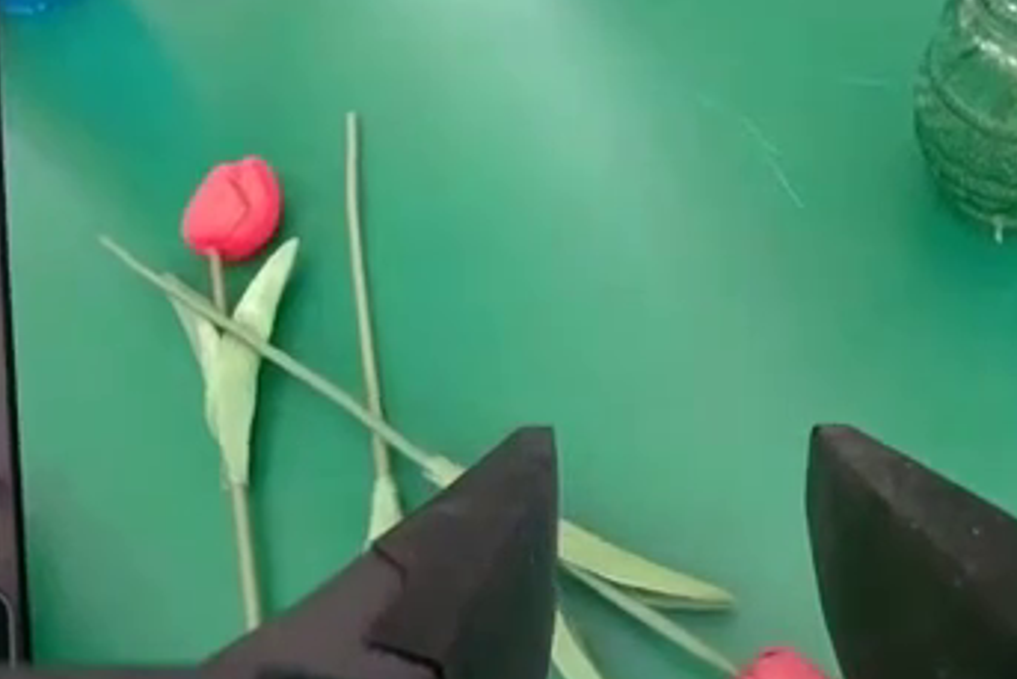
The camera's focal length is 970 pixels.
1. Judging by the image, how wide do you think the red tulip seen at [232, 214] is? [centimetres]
Maybe 3.7 centimetres.
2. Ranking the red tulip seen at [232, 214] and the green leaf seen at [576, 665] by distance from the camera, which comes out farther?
That's the red tulip.
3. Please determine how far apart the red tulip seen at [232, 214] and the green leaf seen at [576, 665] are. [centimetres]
Somewhere around 21.9 centimetres.
